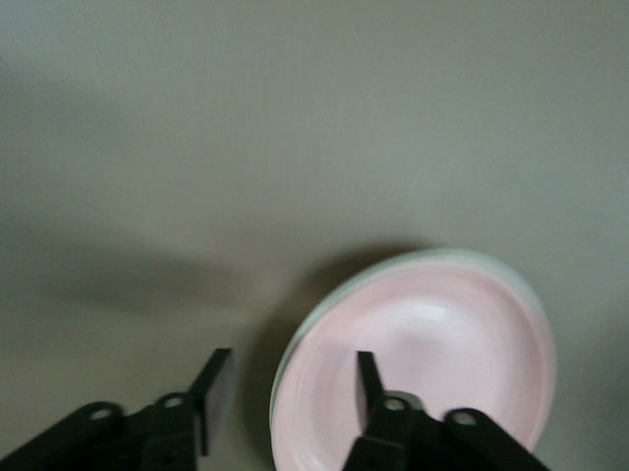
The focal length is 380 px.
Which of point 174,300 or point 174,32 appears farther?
point 174,300

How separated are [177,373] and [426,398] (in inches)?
6.38

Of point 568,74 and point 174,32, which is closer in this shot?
point 174,32

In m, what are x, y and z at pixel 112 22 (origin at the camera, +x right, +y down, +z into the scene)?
(-0.098, -0.105, 0.181)

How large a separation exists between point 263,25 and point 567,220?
237mm

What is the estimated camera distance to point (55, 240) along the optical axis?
19.9 centimetres

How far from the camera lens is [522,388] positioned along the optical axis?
260 millimetres

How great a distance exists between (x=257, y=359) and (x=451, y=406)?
137 mm

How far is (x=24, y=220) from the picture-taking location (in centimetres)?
19.3

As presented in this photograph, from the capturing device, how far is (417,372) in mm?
248

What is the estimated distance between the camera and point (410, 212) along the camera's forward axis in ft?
0.784

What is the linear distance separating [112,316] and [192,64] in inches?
5.70

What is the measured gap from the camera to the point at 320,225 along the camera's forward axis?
230 mm

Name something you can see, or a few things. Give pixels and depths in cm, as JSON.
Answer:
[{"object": "pale pink plate", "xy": [431, 364], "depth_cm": 24.9}]

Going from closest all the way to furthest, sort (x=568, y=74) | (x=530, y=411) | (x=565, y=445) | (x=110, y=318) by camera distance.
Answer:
(x=110, y=318), (x=568, y=74), (x=530, y=411), (x=565, y=445)

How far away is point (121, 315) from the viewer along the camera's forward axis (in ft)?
0.708

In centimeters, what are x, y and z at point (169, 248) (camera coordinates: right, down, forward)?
(-8.3, 0.5, 21.3)

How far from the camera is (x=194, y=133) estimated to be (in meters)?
0.201
